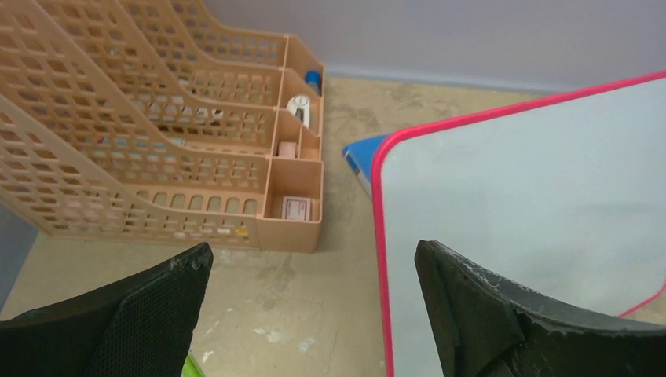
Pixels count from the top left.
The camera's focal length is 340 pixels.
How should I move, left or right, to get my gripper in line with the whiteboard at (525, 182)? Looks like right.
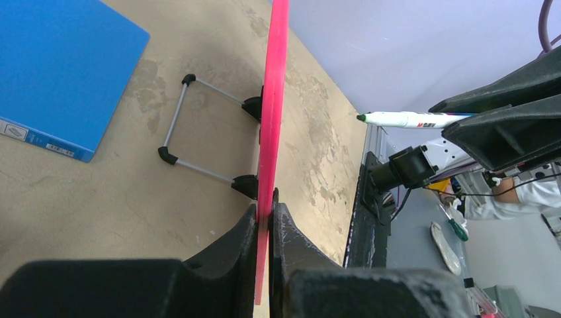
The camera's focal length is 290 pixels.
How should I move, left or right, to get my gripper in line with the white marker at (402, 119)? Looks like right.
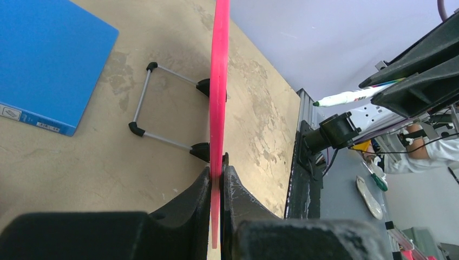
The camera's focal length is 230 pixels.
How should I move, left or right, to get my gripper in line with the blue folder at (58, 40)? Looks like left.
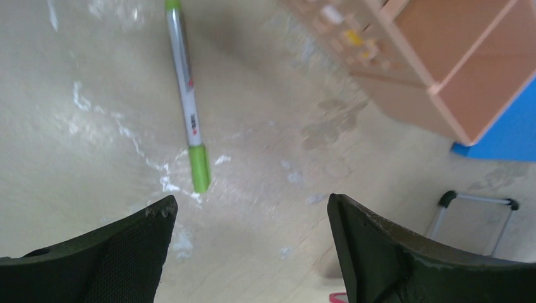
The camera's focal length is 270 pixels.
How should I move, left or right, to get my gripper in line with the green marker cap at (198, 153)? Looks like left.
